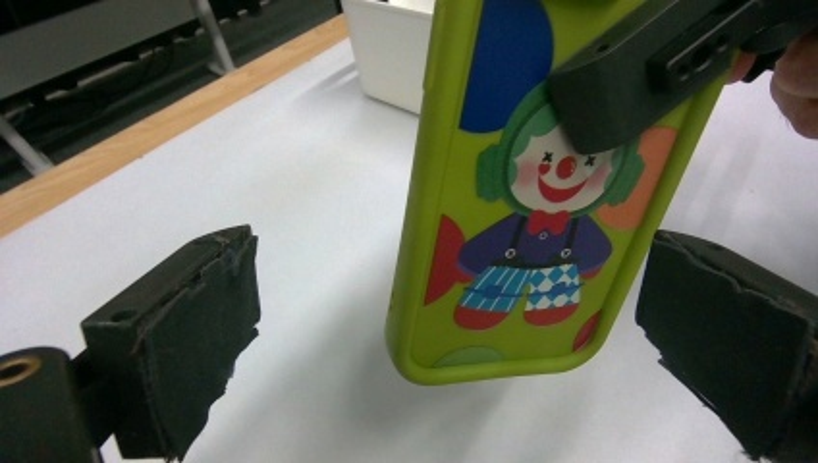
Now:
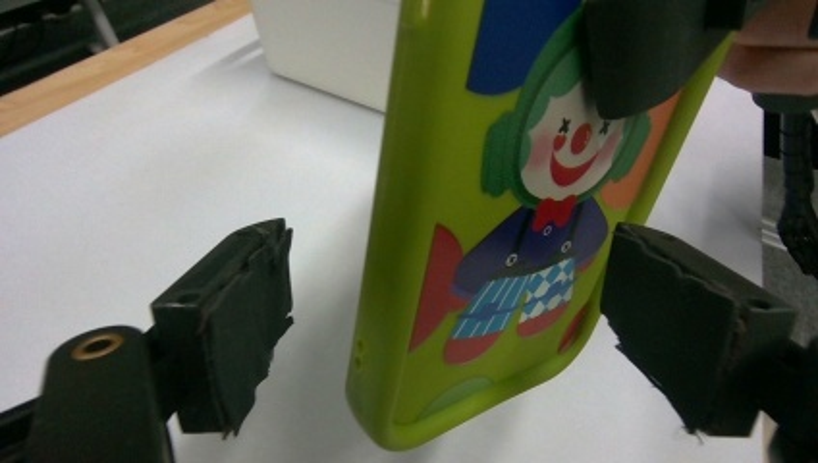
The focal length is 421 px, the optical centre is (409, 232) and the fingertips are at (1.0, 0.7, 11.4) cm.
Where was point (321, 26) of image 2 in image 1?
[412, 52]
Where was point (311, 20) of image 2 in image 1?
[403, 47]
